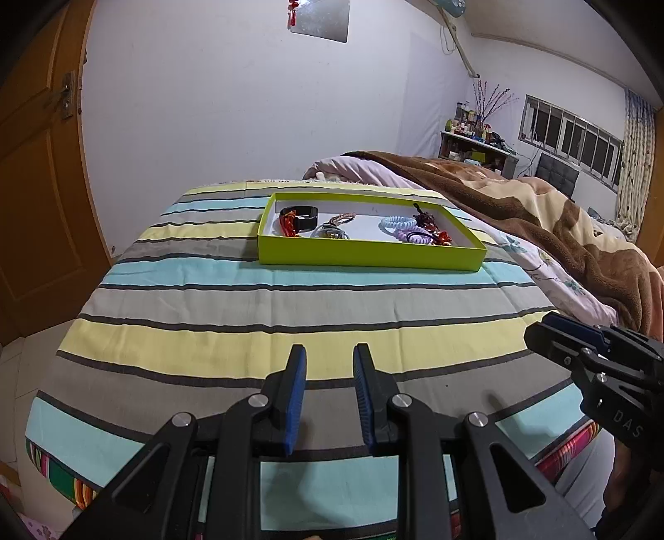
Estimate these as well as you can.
Relative to the camera, pixel x=288, y=131 sits at a depth of 1.2 metres.
Pixel x=397, y=77 lies at roughly 1.4 metres from the camera.
Pixel x=416, y=110 is more remote from the camera than pixel x=305, y=181 by 1.1 metres.
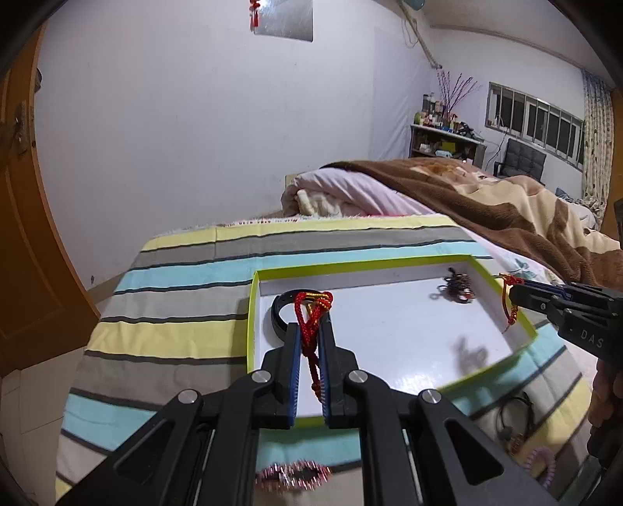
Relative to the camera, pixel x=169, y=135 sits at a depth of 0.8 metres.
Pixel x=250, y=226 lies at roughly 0.4 metres from the camera.
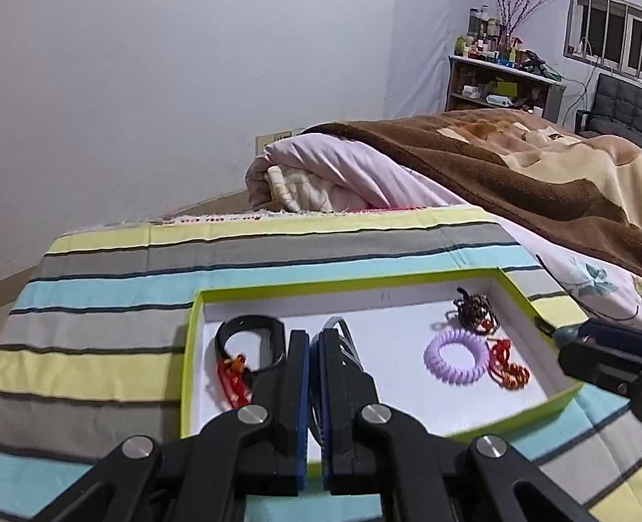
Relative to the camera, pixel x=185, y=127 sits at a depth of 1.2 metres.
Pixel x=205, y=77 lies at roughly 1.1 metres from the camera.
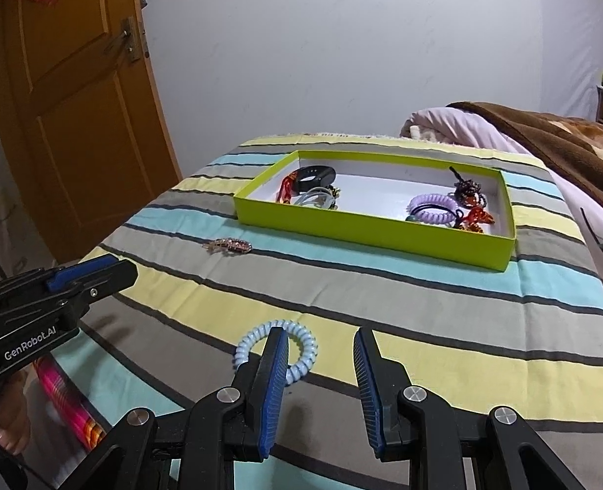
Relative to the camera, pixel x=335, y=178 sits at a depth of 0.4 metres.
Pixel x=227, y=47 lies at roughly 1.1 metres from the camera.
